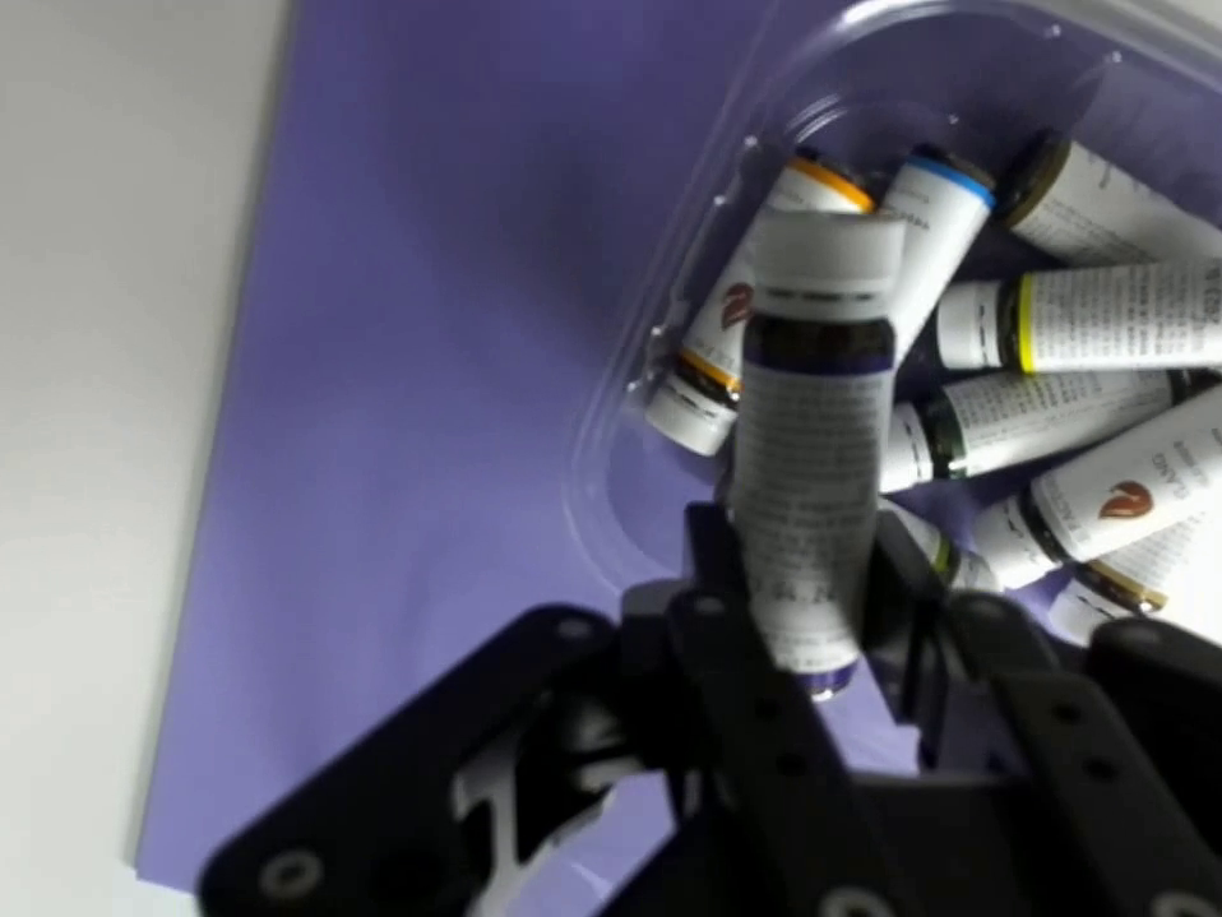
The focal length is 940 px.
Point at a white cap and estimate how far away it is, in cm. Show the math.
Position in the image: (964, 314)
Edge pixels: (967, 368), (969, 283)
Size in the image = sqrt((969 - 967)^2 + (368 - 283)^2) = 85 px
Physical size ≈ 2.1 cm
Depth = focal length * physical size / size in the image = 940 * 2.1 / 85 = 23.2 cm
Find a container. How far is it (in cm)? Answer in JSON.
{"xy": [869, 78], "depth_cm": 23.6}
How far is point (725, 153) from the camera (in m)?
0.242
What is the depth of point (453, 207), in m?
0.250
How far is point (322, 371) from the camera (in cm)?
26.4
